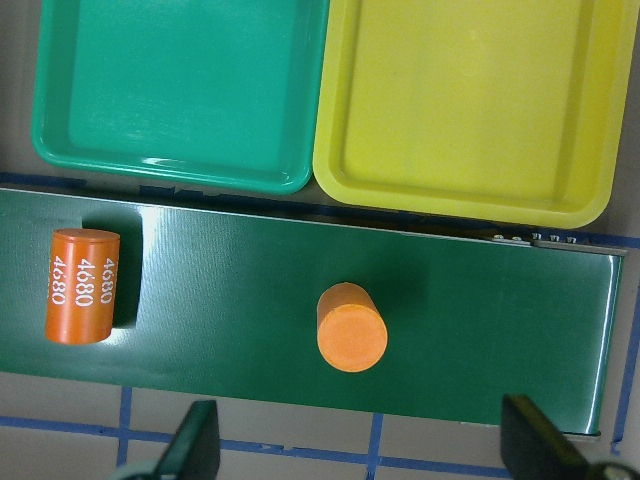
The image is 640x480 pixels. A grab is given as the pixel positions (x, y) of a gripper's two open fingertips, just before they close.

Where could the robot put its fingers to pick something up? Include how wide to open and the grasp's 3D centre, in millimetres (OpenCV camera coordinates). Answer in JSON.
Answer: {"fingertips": [[304, 332], [396, 318]], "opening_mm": 66, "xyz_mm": [17, 63, 328]}

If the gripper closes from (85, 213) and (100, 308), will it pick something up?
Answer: No

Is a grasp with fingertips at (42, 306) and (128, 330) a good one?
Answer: Yes

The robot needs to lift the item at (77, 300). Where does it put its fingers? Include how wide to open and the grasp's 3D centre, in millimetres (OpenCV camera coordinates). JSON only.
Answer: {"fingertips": [[39, 280], [139, 289]], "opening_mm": 81, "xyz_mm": [-189, 38, 369]}

